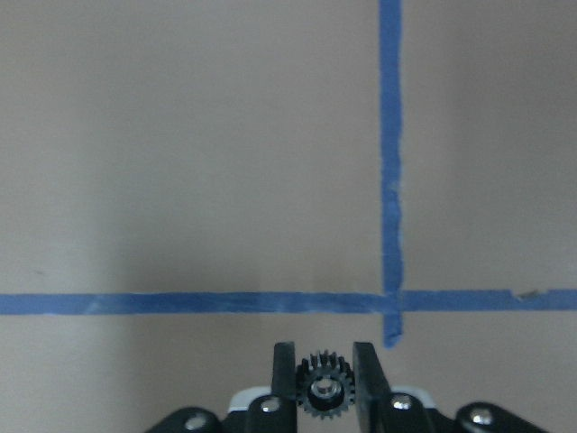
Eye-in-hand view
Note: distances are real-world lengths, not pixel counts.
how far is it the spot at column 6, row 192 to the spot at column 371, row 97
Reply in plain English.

Somewhere around 193 mm.

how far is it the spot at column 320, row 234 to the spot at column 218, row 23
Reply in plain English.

Somewhere around 116 mm.

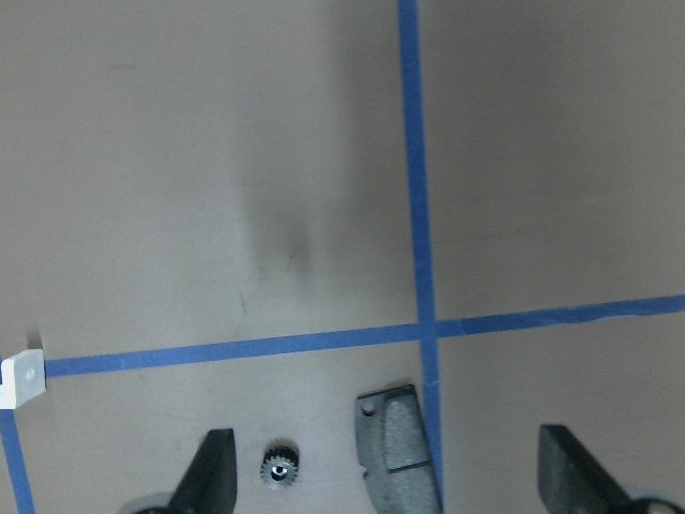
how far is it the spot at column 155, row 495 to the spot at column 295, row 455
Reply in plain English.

Somewhere around 89 mm.

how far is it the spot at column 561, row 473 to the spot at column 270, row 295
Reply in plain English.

Somewhere around 184 mm.

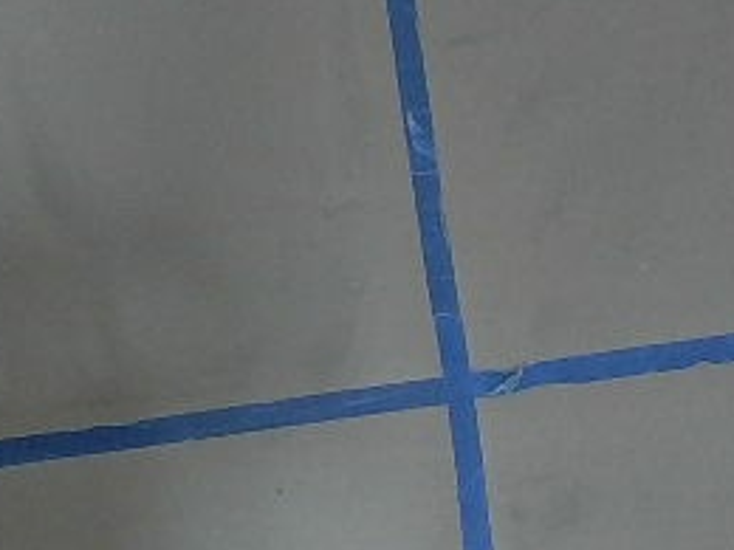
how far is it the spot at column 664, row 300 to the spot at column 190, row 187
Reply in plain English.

Somewhere around 172 mm.

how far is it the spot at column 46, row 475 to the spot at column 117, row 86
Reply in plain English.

Somewhere around 141 mm.

